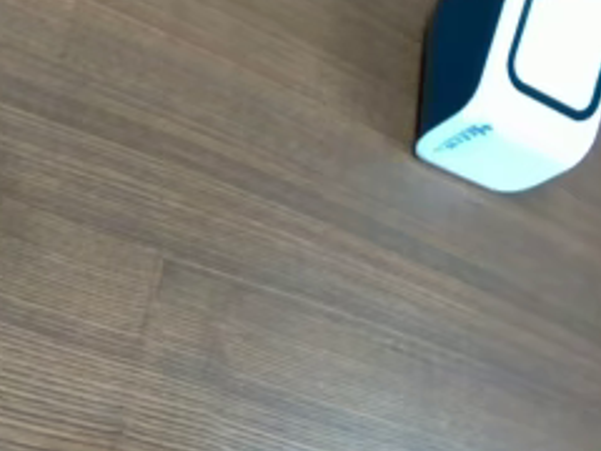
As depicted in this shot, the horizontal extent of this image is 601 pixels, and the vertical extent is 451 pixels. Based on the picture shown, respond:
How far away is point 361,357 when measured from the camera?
0.425 metres

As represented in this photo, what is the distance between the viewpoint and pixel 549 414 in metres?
0.501

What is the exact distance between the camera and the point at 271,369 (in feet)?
1.282

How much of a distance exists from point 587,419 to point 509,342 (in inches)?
2.93

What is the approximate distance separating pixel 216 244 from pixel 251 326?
4.3 cm

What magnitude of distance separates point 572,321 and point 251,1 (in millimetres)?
279

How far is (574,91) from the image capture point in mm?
466

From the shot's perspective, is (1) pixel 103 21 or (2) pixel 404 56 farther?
(2) pixel 404 56

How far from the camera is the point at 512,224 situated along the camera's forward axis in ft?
1.704

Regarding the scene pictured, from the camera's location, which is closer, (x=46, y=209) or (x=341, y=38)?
(x=46, y=209)

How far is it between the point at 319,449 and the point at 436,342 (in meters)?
0.099

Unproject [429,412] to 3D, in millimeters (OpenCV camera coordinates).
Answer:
(65, 98, 445)

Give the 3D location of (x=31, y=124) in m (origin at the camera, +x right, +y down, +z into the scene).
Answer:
(-0.118, -0.044, 0.343)

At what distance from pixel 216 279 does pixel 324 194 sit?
0.084 metres

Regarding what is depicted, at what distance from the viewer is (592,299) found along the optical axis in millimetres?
549

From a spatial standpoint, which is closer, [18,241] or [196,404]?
[18,241]

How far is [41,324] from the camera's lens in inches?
12.84

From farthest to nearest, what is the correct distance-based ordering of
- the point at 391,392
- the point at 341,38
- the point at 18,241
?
the point at 341,38
the point at 391,392
the point at 18,241

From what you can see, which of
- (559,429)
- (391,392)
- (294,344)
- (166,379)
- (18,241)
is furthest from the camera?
(559,429)

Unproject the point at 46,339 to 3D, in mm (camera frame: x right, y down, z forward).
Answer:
(-106, 48, 326)

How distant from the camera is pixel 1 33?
34.2 centimetres

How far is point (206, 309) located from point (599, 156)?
33.2cm

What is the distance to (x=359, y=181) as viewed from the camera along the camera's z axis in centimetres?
45.1
